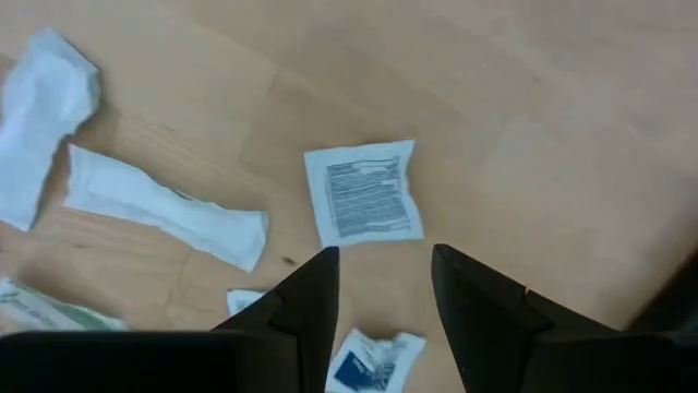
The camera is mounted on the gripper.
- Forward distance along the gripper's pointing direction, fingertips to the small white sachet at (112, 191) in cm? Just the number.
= 5.1
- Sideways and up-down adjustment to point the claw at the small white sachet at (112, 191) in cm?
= left: 11.6, then up: 0.4
